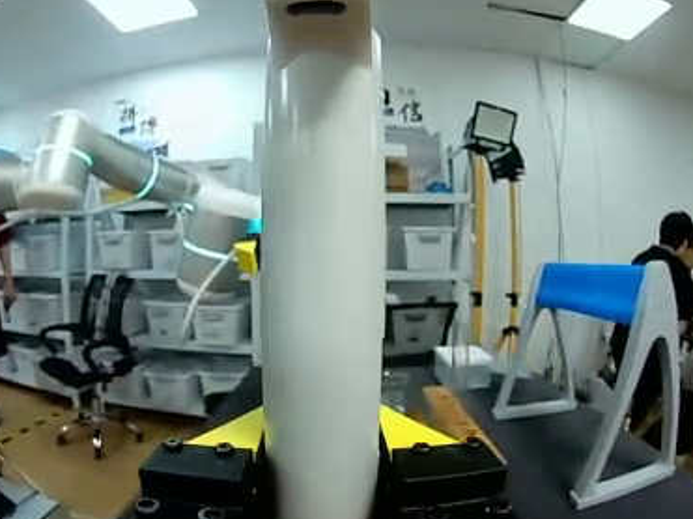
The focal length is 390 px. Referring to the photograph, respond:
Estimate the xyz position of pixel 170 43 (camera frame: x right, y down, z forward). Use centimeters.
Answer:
(-129.1, -163.3, 242.8)

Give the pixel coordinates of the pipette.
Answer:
(322,280)

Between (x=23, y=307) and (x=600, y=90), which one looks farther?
(x=600, y=90)

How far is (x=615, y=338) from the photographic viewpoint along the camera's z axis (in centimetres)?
154.5

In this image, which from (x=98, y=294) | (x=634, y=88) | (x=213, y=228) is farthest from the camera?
(x=634, y=88)

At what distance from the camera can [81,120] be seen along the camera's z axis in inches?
22.72

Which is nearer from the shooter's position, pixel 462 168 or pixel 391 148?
pixel 391 148

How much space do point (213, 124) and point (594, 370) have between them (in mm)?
3439

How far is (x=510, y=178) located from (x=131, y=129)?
2776 mm

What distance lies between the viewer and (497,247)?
2.563 m

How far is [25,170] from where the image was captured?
20.78 inches

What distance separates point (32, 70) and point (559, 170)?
435.5 centimetres

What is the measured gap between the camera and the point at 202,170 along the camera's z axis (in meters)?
2.154

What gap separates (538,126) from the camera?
102.49 inches

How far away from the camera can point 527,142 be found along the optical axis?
2.604m

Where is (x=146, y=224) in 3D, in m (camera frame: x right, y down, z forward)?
(-1.446, -0.258, 2.600)

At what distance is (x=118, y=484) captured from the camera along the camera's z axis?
1361mm

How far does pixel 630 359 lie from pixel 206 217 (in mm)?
572
